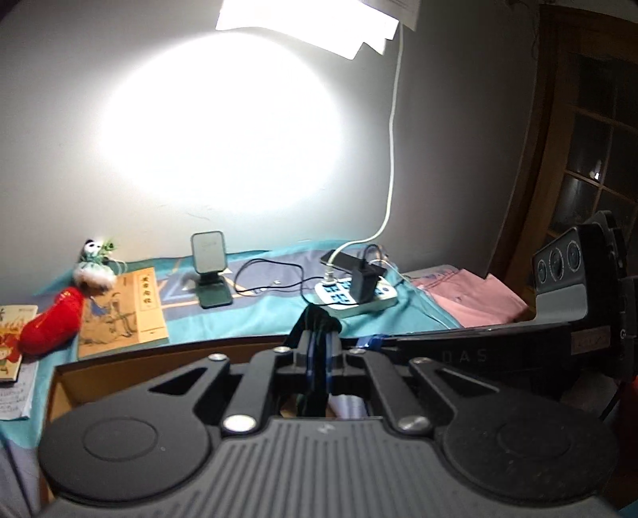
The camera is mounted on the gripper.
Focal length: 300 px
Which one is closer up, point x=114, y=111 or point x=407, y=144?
Point x=114, y=111
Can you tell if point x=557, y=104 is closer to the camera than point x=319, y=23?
No
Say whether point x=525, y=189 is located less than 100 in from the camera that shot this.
Yes
